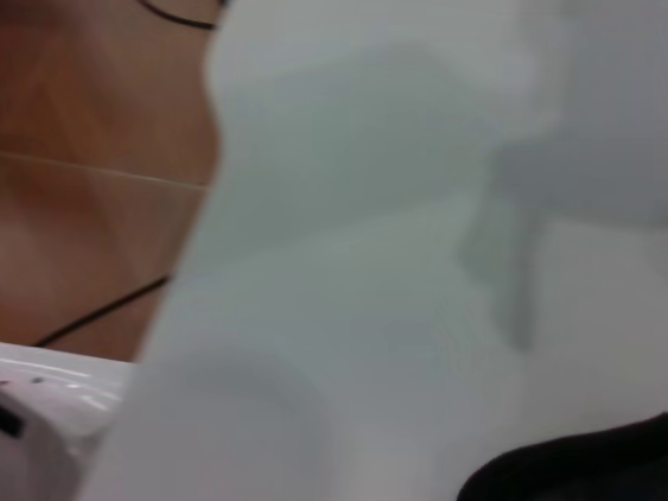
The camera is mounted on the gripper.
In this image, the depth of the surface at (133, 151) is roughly 134.8 cm.
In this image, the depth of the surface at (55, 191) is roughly 132.3 cm.
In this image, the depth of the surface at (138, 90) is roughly 142.2 cm.
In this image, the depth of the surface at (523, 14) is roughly 31.5 cm.
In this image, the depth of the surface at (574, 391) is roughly 23.2 cm.
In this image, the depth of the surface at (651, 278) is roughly 24.9 cm.
